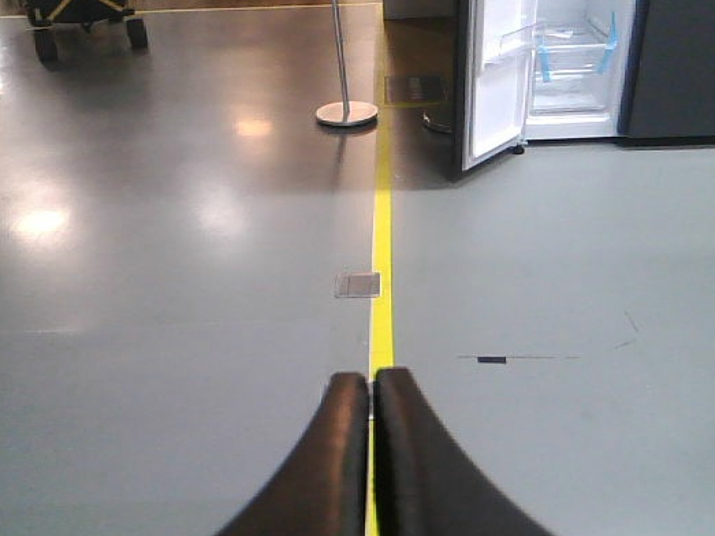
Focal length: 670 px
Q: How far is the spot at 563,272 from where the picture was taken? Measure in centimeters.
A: About 178.1 cm.
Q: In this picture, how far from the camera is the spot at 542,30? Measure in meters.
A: About 2.700 m.
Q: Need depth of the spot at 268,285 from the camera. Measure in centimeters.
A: About 182.6 cm.
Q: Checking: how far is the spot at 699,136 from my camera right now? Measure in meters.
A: About 2.459 m.
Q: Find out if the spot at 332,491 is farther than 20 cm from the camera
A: No.
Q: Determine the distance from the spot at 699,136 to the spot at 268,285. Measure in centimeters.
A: About 170.1 cm.
